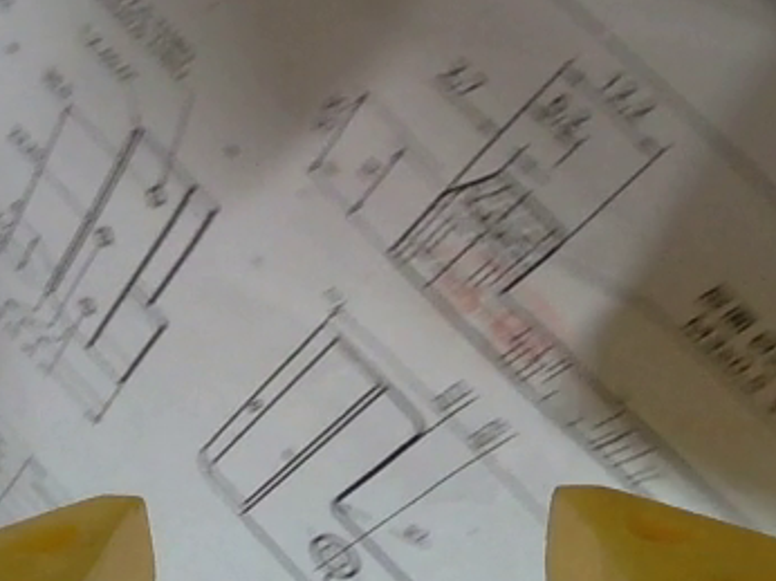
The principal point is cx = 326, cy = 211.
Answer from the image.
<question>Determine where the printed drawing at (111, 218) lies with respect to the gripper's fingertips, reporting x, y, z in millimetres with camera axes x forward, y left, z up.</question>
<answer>(51, 37, 33)</answer>
